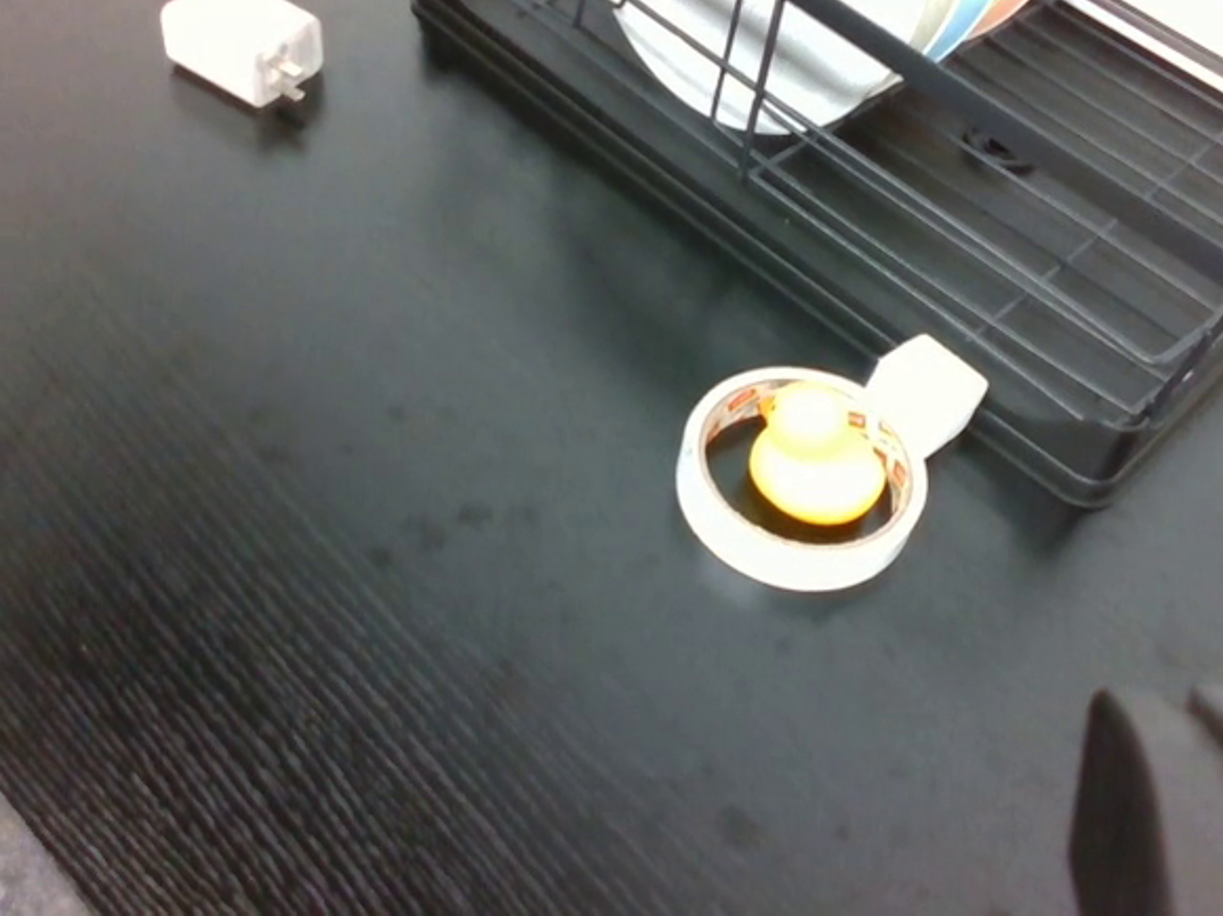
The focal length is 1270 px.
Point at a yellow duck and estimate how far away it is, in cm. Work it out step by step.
Pixel: (815, 458)
Opposite edges: (816, 382), (816, 525)
Apparent span = 525 - 382 = 143 px
Actual span ≈ 5.4 cm
Distance from the camera = focal length · actual span / apparent span = 1270 · 5.4 / 143 = 48.0 cm
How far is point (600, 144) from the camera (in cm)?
60.7
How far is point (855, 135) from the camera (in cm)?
64.1
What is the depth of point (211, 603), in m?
0.43
